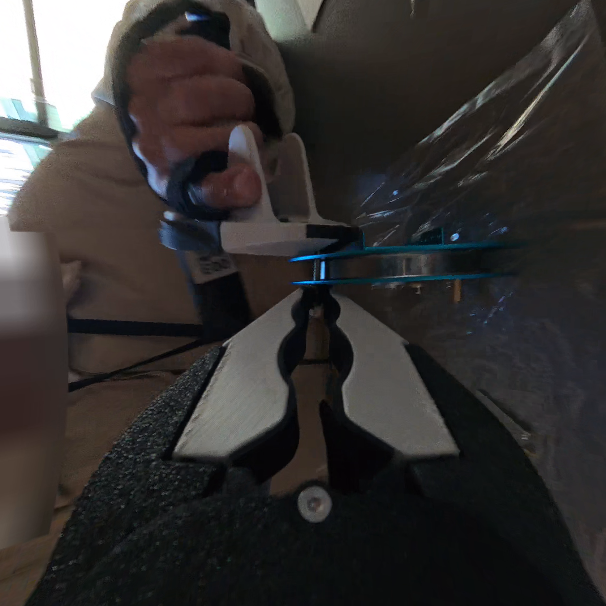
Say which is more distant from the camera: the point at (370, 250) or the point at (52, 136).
The point at (52, 136)
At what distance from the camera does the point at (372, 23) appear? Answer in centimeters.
23.8cm
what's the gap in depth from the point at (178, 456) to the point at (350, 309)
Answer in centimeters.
4.9cm
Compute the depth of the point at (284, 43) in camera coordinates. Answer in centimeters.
35.6cm
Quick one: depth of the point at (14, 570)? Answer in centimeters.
23.1cm
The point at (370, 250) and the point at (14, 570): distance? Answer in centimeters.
36.2cm
